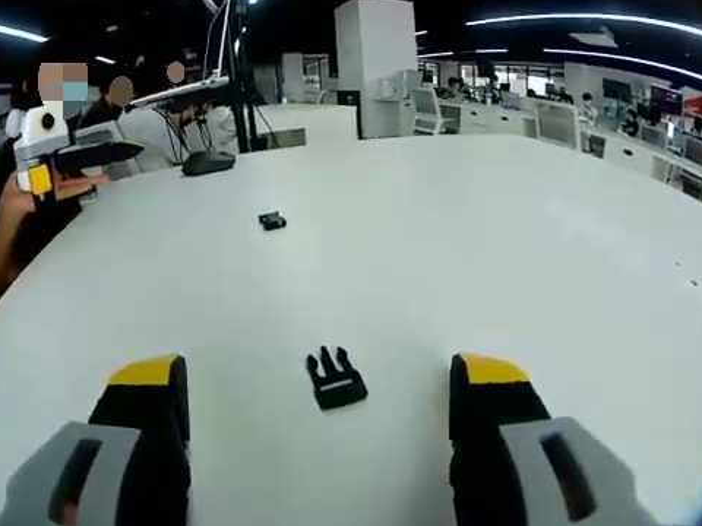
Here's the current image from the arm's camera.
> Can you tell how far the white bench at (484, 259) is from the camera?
221 millimetres.
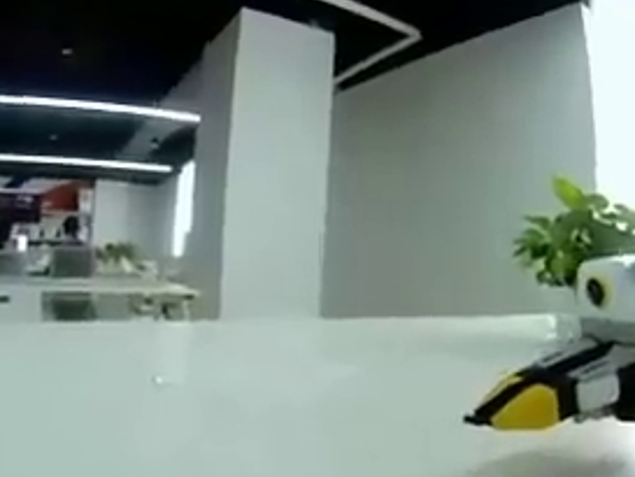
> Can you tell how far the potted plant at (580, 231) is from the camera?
1006 millimetres.
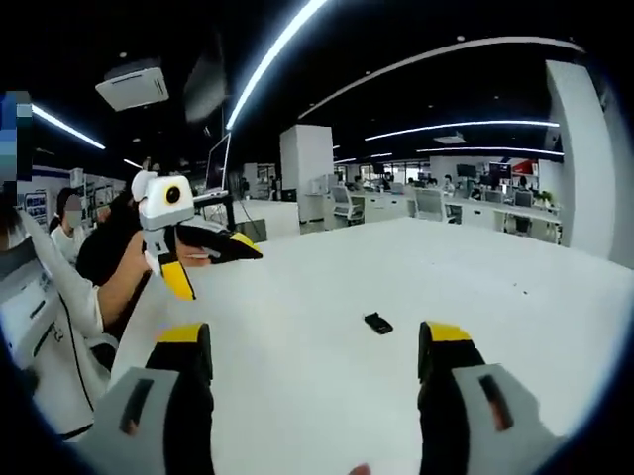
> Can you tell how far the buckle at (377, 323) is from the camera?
254 millimetres.
